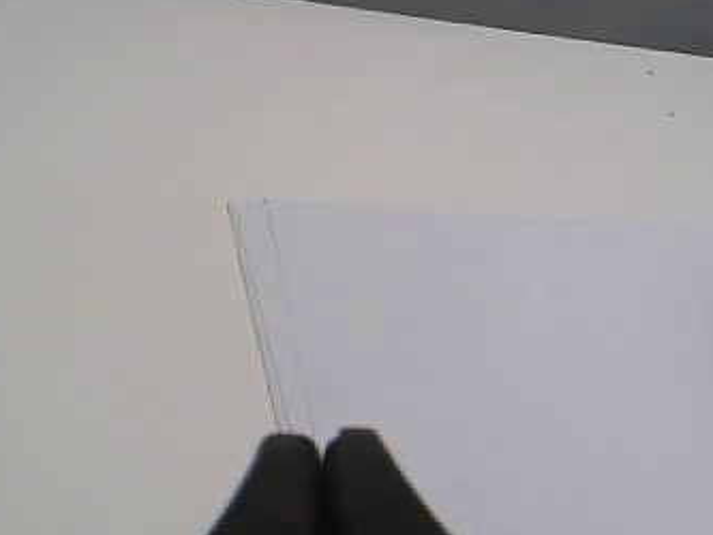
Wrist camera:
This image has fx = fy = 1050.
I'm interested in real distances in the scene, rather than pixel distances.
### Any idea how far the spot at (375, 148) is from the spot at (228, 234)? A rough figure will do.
12 centimetres

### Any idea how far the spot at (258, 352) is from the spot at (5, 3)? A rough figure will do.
29 centimetres

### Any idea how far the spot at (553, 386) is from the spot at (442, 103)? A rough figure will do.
23 centimetres

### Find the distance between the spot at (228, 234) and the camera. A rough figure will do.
47 centimetres

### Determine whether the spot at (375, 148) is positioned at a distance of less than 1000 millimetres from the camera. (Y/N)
Y

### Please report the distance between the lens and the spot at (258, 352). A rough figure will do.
41 centimetres

